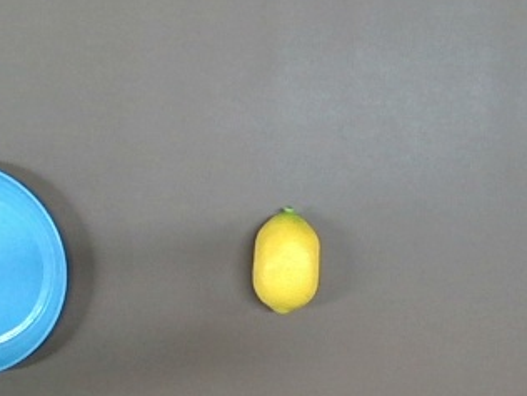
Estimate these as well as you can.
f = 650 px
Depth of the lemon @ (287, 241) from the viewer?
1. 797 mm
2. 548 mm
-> 2. 548 mm
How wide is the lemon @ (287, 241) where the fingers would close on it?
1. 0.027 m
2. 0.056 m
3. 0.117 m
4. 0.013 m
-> 2. 0.056 m
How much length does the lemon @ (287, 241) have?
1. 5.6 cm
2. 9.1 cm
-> 2. 9.1 cm
